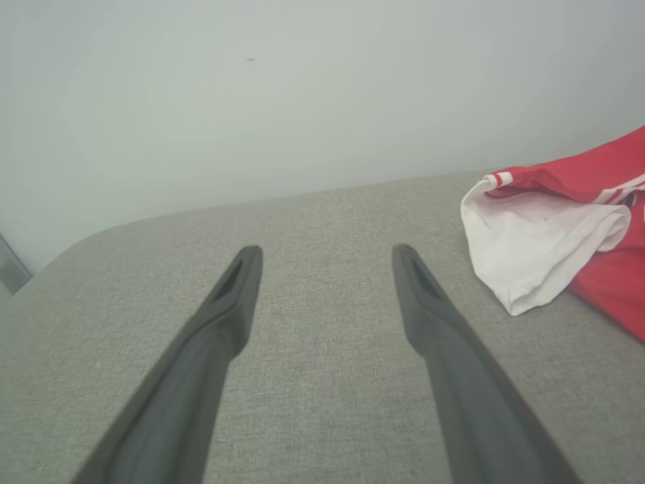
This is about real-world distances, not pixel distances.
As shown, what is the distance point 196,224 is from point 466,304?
0.319 m

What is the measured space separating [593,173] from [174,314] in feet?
1.140

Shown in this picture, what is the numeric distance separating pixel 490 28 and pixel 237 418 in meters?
0.576

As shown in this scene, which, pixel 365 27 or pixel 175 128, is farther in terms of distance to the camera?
pixel 175 128

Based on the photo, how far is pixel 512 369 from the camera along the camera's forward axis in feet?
0.595

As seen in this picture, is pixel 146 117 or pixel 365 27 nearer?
pixel 365 27

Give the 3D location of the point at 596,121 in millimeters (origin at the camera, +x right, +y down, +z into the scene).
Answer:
(472, -208, 522)

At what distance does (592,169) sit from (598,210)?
56 millimetres

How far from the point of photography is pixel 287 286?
0.887 ft

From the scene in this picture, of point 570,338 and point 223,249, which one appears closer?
point 570,338

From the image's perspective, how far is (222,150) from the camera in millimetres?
568

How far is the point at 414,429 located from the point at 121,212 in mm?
658

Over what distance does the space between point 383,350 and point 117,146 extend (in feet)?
1.900

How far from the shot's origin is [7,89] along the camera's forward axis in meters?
0.519

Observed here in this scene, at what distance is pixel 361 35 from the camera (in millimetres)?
468

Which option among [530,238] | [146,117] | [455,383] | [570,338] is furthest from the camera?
[146,117]

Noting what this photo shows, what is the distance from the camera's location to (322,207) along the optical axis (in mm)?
383

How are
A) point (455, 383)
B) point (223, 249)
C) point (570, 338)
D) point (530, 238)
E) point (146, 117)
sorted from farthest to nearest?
point (146, 117)
point (223, 249)
point (530, 238)
point (570, 338)
point (455, 383)

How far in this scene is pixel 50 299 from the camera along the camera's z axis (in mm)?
335

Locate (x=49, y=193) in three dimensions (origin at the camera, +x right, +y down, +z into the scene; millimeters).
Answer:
(-510, -91, 621)

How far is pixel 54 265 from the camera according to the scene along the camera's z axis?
0.405m

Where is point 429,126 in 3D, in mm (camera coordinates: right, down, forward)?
(180, -195, 536)

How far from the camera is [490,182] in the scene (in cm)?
24.4
